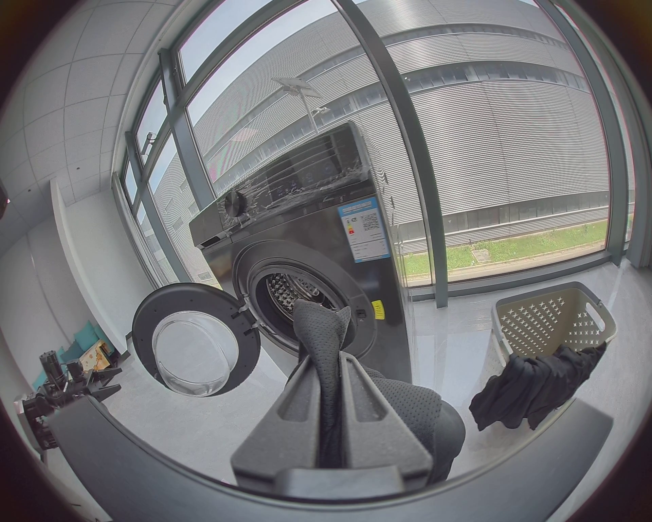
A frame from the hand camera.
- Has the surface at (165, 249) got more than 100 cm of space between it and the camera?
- Yes
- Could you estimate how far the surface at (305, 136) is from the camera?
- I'd estimate 83.7 cm.
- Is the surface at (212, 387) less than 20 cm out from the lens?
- No
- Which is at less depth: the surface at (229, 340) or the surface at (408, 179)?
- Looks like the surface at (229, 340).
